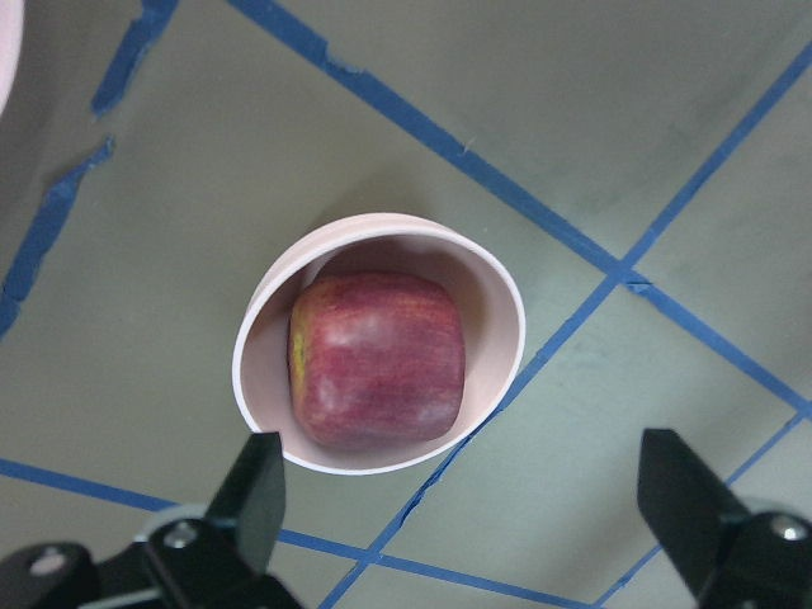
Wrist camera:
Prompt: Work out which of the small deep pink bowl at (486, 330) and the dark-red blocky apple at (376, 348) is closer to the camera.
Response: the dark-red blocky apple

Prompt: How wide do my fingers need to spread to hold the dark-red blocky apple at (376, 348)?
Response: around 6.8 cm

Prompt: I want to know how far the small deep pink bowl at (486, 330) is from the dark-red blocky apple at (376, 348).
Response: around 6.4 cm

